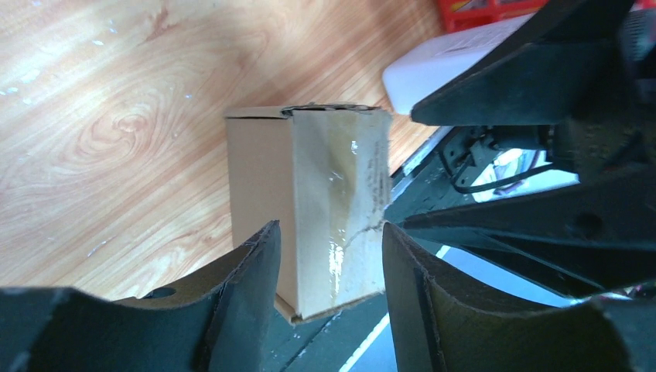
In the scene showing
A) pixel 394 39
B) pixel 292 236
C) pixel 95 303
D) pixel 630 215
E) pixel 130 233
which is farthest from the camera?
pixel 394 39

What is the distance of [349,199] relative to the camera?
17.7 centimetres

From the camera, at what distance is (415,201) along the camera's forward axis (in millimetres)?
354

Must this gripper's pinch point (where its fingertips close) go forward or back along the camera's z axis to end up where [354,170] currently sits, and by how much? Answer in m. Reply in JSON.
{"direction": "forward", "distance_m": 0.026}

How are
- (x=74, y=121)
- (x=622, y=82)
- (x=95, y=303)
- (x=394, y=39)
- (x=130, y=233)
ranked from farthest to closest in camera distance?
(x=394, y=39) > (x=130, y=233) > (x=74, y=121) > (x=622, y=82) > (x=95, y=303)

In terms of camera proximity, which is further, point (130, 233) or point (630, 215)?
point (130, 233)

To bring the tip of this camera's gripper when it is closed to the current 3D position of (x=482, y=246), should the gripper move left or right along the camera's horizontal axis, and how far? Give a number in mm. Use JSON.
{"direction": "right", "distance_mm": 68}

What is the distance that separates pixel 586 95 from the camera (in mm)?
150

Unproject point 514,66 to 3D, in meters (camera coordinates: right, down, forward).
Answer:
(0.078, -0.053, 0.144)

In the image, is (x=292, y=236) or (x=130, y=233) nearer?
(x=292, y=236)

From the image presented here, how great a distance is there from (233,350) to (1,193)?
0.188m

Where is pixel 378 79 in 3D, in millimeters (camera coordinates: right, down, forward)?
(41, -100, 305)

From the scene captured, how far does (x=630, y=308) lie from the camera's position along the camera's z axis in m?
0.033

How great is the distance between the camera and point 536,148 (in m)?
0.352

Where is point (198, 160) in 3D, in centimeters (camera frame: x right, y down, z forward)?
(-9.4, -2.0, 23.1)

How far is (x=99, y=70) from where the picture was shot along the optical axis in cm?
19.2

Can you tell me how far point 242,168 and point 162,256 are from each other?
0.276 feet

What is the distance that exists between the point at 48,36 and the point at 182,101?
72 millimetres

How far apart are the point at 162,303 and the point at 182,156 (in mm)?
184

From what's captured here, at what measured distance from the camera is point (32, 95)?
7.02 inches

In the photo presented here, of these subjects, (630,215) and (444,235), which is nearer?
(630,215)

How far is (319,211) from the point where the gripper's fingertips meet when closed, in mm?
22

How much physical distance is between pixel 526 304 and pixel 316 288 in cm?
12.2

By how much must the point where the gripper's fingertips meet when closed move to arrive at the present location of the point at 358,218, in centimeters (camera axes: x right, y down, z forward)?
(1.5, -0.1, 3.3)

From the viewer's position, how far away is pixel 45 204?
18.9 cm

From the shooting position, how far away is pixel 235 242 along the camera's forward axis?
248mm

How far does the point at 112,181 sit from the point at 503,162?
1.350 ft
